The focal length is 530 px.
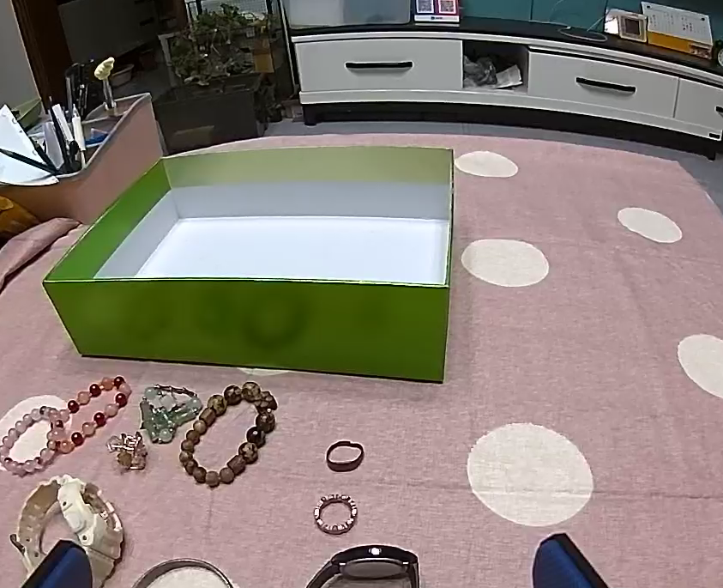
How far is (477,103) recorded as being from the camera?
73.00 inches

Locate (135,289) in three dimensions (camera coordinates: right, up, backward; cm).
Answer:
(-14.3, 0.6, -31.5)

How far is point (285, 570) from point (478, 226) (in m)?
0.348

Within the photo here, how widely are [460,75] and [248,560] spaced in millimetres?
1877

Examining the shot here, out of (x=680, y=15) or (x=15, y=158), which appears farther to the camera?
(x=680, y=15)

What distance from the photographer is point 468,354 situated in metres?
0.347

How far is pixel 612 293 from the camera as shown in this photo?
394 mm

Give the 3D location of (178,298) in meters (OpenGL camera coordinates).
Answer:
(-0.112, 0.000, -0.314)

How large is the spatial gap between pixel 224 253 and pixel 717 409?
41.5 cm

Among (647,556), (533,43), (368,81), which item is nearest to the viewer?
(647,556)

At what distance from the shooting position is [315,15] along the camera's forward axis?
5.709 feet

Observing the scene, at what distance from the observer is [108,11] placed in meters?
2.903

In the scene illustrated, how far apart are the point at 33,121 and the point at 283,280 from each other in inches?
22.74

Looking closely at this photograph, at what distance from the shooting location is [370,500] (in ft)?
0.862

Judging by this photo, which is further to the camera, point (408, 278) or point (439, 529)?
point (408, 278)

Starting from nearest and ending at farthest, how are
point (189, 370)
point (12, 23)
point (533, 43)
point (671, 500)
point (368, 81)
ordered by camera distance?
point (671, 500), point (189, 370), point (533, 43), point (368, 81), point (12, 23)

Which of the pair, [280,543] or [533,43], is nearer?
[280,543]

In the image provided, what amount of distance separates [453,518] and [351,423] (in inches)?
3.35

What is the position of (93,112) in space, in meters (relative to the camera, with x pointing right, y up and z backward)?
(-0.344, 0.257, -0.613)

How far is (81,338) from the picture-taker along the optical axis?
35.4 cm

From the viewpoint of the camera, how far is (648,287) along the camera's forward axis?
1.314ft

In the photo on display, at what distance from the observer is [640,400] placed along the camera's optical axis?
30.6cm

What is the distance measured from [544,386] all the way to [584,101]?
180.9 cm
